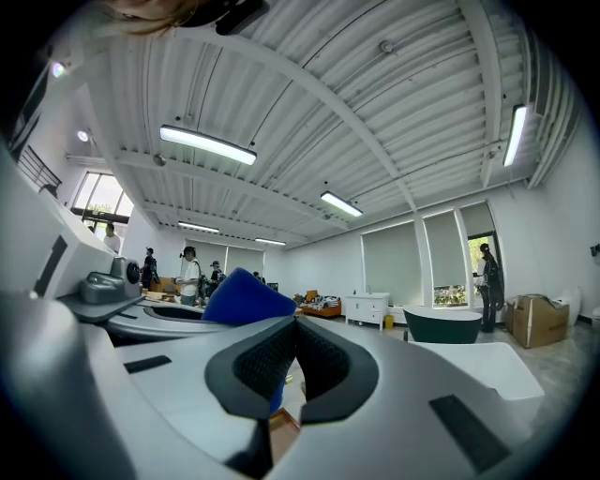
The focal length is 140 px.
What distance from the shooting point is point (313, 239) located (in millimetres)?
5139

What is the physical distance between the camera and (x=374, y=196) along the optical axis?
9.053 feet

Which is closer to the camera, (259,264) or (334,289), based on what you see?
(334,289)

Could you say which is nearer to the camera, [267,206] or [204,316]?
[204,316]

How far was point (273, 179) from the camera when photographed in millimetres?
2415

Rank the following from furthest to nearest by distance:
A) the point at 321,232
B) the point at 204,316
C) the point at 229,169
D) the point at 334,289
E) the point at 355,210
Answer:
the point at 321,232, the point at 334,289, the point at 355,210, the point at 229,169, the point at 204,316

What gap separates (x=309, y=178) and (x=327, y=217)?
1266 millimetres

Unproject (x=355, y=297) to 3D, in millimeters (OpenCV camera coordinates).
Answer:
(1510, 1245, 3339)

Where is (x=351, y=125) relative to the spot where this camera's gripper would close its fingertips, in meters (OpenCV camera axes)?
(0.610, -1.399, 1.108)

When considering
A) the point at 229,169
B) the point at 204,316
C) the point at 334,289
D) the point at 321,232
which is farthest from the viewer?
the point at 321,232

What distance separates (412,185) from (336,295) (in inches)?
140.71

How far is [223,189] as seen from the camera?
2.67 metres

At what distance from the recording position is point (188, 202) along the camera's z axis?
118.07 inches

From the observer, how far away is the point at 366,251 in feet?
12.78

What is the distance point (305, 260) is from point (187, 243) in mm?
4376

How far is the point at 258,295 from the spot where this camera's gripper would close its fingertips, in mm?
27

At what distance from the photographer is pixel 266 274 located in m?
5.20

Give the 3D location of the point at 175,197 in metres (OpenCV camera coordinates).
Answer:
(-2.878, -1.226, 2.719)

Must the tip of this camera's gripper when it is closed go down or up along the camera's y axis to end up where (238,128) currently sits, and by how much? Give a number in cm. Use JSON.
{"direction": "up", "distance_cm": 156.4}

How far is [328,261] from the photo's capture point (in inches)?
185.19

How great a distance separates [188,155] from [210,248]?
3.78m

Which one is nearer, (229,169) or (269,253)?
(229,169)

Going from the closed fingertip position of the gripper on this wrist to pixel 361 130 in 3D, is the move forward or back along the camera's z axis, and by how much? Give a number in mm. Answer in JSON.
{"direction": "forward", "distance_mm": 1170}

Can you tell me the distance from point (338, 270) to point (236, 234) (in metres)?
3.78

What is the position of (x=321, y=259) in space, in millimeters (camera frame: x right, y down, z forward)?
(880, 385, 4921)

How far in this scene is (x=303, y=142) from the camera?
1.67m

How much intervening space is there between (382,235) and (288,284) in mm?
3943
